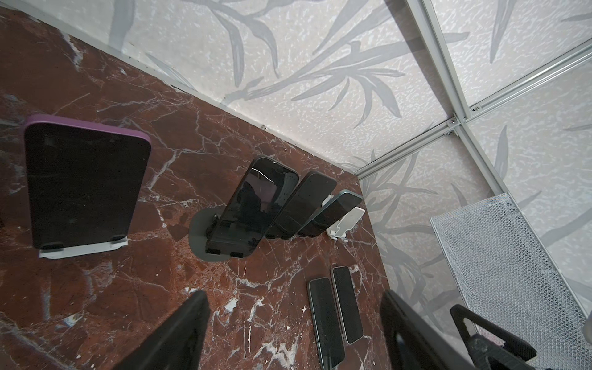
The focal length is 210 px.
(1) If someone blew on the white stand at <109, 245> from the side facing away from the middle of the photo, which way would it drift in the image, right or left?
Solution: right
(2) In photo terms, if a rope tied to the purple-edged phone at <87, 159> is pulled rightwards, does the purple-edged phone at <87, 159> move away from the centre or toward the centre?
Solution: toward the centre
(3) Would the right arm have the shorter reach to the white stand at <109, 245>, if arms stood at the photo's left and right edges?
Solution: no
